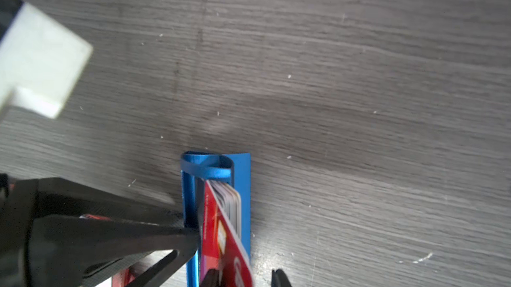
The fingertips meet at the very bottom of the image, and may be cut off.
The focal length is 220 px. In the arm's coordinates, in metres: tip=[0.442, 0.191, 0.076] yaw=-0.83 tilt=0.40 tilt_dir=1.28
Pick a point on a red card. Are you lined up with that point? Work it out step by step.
Red card: at (223, 253)
Where the gripper would land: (248, 279)
Gap right in the picture ≈ -0.012 m
Gap up in the picture ≈ 0.008 m
Picture right, in the arm's axes = (cos(yaw), sin(yaw)) = (cos(-0.83), sin(-0.83)) = (0.675, -0.738)
Picture up, in the arm's axes = (-sin(yaw), cos(yaw)) = (0.738, 0.675)
Move = gap right · picture right + gap up · picture up = -0.012 · (0.675, -0.738) + 0.008 · (0.738, 0.675) = (-0.002, 0.014) m
New position = tip + move = (0.442, 0.191) + (-0.002, 0.014) = (0.440, 0.205) m
Length of the move = √((-0.002)² + 0.014²) = 0.014 m
Lined up (within 0.02 m)? 0.014 < 0.02, so yes
